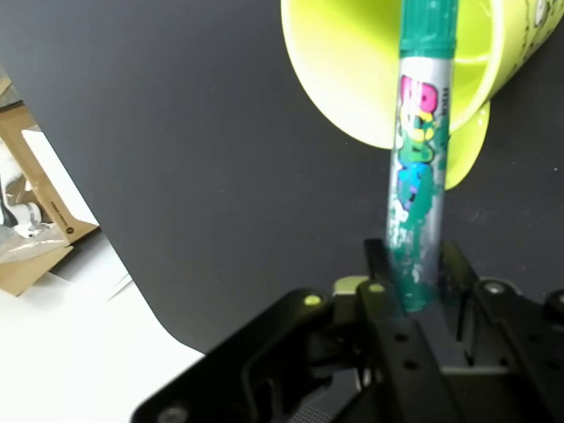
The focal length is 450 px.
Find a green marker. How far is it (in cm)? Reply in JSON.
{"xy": [428, 29], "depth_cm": 13.5}
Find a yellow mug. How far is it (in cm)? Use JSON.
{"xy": [341, 27], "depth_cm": 20.1}
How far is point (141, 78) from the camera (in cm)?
43.6
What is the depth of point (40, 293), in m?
2.046
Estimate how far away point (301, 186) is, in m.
0.379
